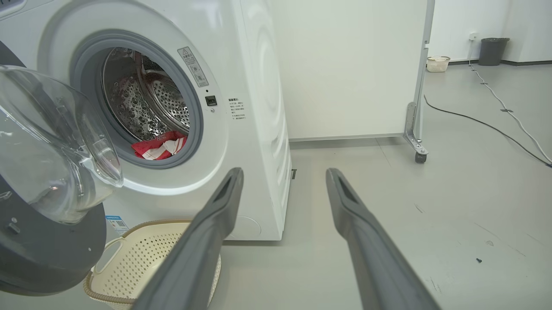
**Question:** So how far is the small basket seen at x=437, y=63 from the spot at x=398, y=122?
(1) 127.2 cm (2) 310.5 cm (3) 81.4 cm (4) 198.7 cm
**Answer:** 4

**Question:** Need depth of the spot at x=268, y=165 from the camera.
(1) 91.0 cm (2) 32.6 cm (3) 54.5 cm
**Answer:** 3

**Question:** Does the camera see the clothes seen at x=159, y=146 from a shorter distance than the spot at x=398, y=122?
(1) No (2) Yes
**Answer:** 2

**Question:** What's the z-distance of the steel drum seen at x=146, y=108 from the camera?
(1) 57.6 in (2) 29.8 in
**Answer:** 2

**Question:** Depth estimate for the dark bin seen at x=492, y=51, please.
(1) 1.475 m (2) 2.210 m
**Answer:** 2

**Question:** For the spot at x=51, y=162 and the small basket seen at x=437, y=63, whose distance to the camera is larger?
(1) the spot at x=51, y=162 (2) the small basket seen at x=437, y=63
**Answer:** 2

